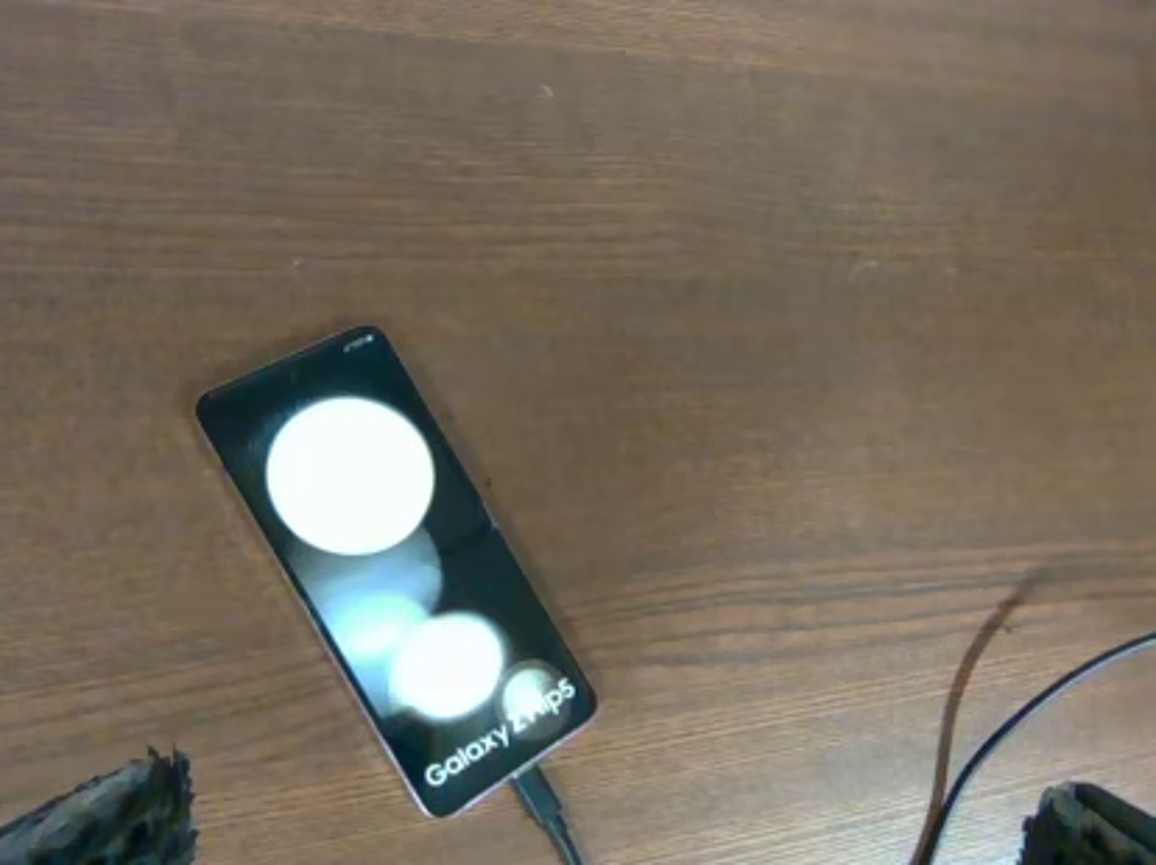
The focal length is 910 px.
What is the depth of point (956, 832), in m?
0.374
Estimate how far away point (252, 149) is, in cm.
33.6
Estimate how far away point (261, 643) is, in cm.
30.1
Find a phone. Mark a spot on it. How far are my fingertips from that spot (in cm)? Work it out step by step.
Where the fingertips would meet: pixel (617, 825), depth ≈ 9.5 cm
Phone: pixel (462, 671), depth ≈ 31.4 cm
Ahead = object depth - fingertip depth = 31.4 - 9.5 = 21.9 cm
Right of the fingertips ≈ -5.6 cm
Down from the fingertips ≈ 2.4 cm
Straight-line distance = sqrt(ahead^2 + right^2 + down^2) = sqrt(21.9^2 + (-5.6)^2 + 2.4^2) = 22.7 cm
